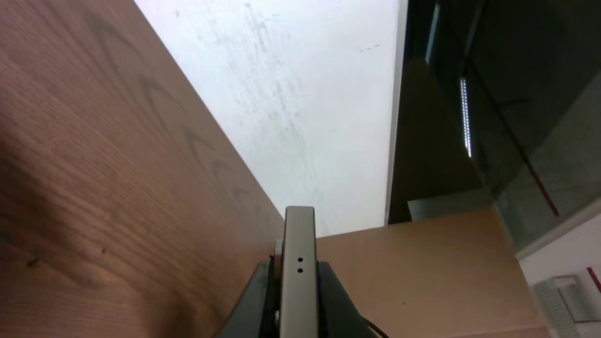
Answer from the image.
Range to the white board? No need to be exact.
That's 22 inches.
